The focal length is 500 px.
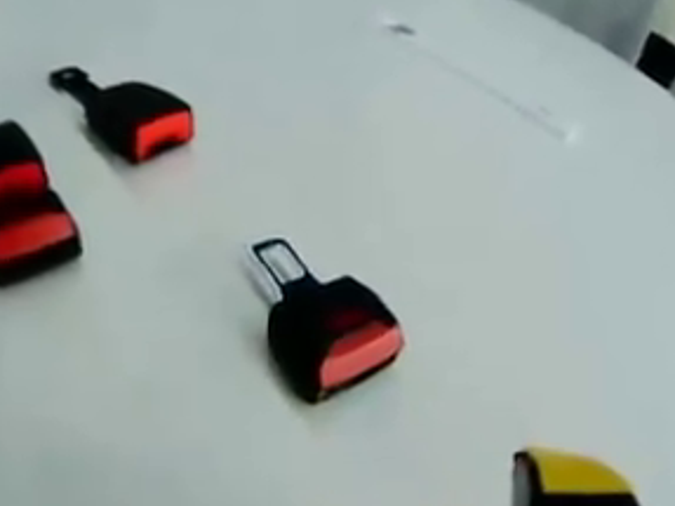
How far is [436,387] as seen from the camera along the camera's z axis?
237 mm

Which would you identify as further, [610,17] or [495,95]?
[610,17]

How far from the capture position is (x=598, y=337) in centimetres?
29.3

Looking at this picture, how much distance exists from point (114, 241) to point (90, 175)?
0.202ft

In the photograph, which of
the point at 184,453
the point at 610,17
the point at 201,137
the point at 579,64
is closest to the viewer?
the point at 184,453

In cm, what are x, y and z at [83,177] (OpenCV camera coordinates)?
(-15.5, -4.7, 27.6)

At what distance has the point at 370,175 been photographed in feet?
1.136

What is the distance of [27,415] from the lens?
6.67 inches

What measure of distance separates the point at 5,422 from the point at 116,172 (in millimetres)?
174

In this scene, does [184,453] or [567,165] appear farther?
[567,165]

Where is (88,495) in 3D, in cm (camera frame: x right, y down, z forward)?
(-9.0, 9.5, 15.7)

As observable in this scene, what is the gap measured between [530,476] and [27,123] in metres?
0.367

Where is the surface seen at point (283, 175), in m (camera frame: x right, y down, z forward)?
(-0.035, -0.051, 0.322)

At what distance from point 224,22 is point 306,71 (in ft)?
0.457

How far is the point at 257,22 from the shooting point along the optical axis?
517 mm

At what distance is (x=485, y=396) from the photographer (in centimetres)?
24.1

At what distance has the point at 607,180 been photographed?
455 mm

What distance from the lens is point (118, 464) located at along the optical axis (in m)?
0.170

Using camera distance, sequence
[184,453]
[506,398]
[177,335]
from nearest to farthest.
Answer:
[184,453]
[177,335]
[506,398]

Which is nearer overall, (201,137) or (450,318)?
(450,318)

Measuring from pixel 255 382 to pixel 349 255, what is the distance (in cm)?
10.0

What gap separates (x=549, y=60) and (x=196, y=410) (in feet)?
2.435

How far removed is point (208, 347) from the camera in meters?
0.220
